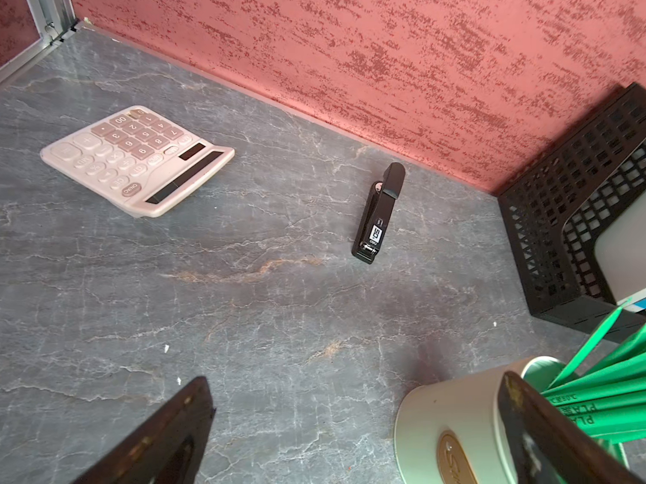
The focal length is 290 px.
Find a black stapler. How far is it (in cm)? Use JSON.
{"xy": [378, 215], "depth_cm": 39.5}
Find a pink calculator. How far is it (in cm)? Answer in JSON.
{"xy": [137, 161], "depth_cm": 30.8}
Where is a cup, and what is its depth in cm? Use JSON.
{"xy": [449, 419], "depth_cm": 23.1}
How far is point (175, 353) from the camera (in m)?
0.257
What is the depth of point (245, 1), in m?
0.401
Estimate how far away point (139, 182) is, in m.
0.294
